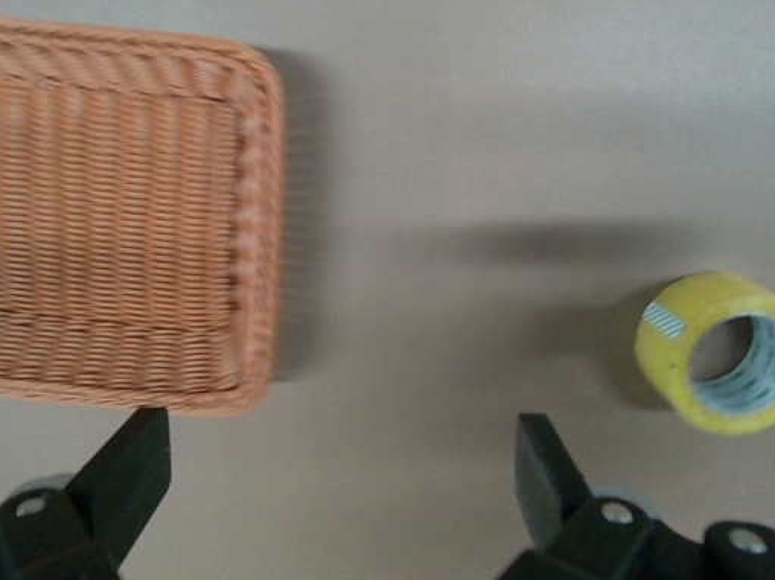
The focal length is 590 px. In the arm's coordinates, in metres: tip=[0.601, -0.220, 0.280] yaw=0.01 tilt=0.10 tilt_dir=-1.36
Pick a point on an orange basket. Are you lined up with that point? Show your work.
Orange basket: pixel (87, 172)
Where the gripper would land: (359, 237)
Offset right in the picture ≈ -0.192 m
Offset up in the picture ≈ 0.052 m
Picture right, in the arm's axes = (cos(yaw), sin(yaw)) = (cos(0.01), sin(0.01)) = (1.000, 0.010)
Picture up, in the arm's axes = (-sin(yaw), cos(yaw)) = (-0.010, 1.000)
Move = offset right × picture right + offset up × picture up = -0.192 × (1.000, 0.010) + 0.052 × (-0.010, 1.000) = (-0.193, 0.050) m
New position = tip + move = (0.601, -0.220) + (-0.193, 0.050) = (0.408, -0.170) m
Distance to move = √((-0.193)² + 0.050²) = 0.199 m
Lined up (within 0.02 m)? 0.199 ≥ 0.02, so no
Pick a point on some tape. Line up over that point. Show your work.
Tape: pixel (746, 401)
Where the gripper would land: (359, 237)
Offset right in the picture ≈ 0.285 m
Offset up in the picture ≈ -0.126 m
Picture right, in the arm's axes = (cos(yaw), sin(yaw)) = (cos(0.01), sin(0.01)) = (1.000, 0.010)
Picture up, in the arm's axes = (-sin(yaw), cos(yaw)) = (-0.010, 1.000)
Move = offset right × picture right + offset up × picture up = 0.285 × (1.000, 0.010) + (-0.126) × (-0.010, 1.000) = (0.286, -0.123) m
New position = tip + move = (0.601, -0.220) + (0.286, -0.123) = (0.887, -0.343) m
Distance to move = √(0.286² + (-0.123)²) = 0.311 m
Already lined up (within 0.02 m)? 0.311 ≥ 0.02, so no
